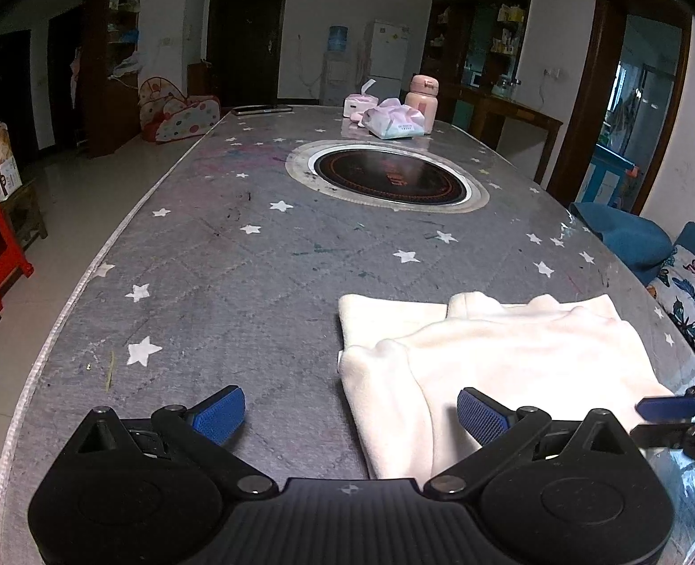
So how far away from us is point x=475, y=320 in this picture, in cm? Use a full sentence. Point x=475, y=320 is at a depth of 22.1 cm.
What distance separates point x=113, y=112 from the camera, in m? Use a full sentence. Relative to the camera, point x=113, y=112 sits at a depth of 2.562 m.
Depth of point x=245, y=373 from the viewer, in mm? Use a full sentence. Point x=245, y=373 sits 190 mm from the camera.
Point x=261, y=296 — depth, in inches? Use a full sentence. In this image, the depth of point x=261, y=296 is roughly 9.6 in.
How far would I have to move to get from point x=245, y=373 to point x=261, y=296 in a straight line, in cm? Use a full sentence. Measured point to point, point x=245, y=373 and point x=261, y=296 are 7.1 cm apart.
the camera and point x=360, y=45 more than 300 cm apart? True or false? True.
